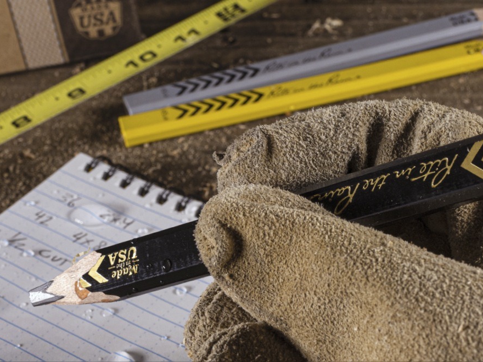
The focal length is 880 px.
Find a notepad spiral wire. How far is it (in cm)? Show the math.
Location: (144, 187)
Edge pixels: (90, 160), (199, 211)
Apparent size = sqrt((199 - 90)**2 + (211 - 160)**2) = 120 px
True size ~ 4.4 cm
Depth = focal length * true size / apparent size = 880 * 4.4 / 120 = 32.3 cm
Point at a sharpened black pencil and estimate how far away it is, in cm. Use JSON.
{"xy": [436, 179], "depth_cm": 22.2}
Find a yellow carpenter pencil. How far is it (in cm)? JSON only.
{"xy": [319, 88], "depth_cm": 35.2}
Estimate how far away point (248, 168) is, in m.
0.235
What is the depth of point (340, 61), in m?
0.362
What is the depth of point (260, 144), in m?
0.234
